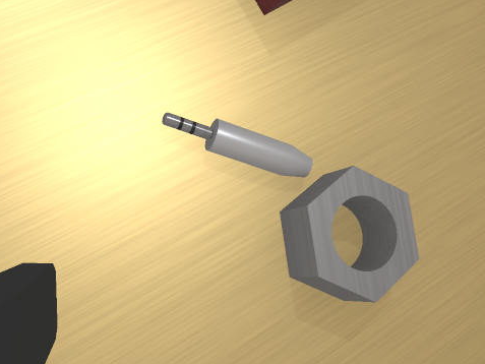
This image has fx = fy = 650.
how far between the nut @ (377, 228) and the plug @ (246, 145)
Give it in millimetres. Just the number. 46
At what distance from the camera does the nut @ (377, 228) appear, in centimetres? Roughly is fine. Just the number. 19
